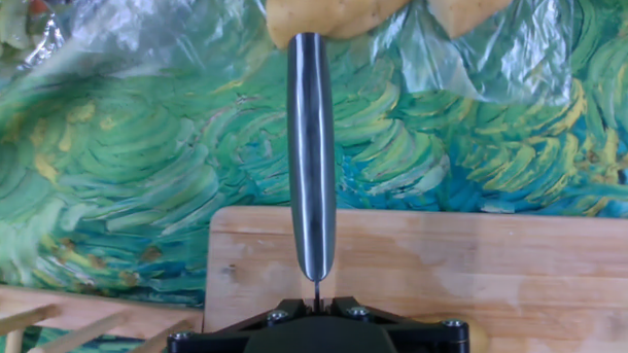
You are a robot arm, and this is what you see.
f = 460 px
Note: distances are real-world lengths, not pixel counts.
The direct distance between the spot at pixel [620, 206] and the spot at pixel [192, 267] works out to 28.8 centimetres.
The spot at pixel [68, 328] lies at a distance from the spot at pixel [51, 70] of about 16.4 centimetres.
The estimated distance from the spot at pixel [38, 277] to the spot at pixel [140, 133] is 11.7 centimetres.
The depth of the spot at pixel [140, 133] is 33.6 centimetres.
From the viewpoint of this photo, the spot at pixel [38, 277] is 32.9 centimetres away.
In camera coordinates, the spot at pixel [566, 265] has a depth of 30.5 centimetres.
